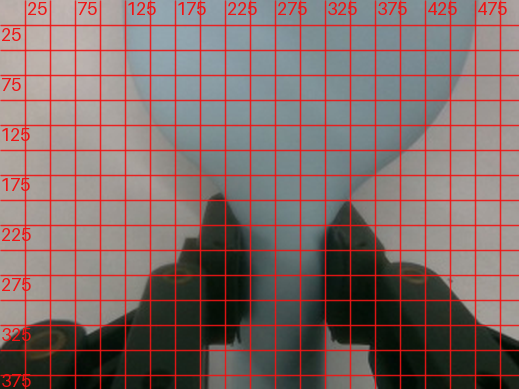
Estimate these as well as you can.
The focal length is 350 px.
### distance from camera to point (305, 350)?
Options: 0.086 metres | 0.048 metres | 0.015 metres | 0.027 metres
0.086 metres

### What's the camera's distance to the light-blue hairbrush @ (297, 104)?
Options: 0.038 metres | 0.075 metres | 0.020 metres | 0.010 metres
0.075 metres

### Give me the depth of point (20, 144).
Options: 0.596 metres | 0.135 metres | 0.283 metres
0.135 metres

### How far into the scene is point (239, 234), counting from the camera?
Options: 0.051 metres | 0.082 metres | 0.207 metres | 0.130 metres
0.082 metres

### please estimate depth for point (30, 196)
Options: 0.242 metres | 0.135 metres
0.135 metres

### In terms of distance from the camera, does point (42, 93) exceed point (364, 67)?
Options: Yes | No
Yes

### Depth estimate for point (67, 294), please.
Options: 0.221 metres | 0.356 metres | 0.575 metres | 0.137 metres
0.137 metres

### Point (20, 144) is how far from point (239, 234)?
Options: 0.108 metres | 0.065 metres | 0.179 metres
0.108 metres

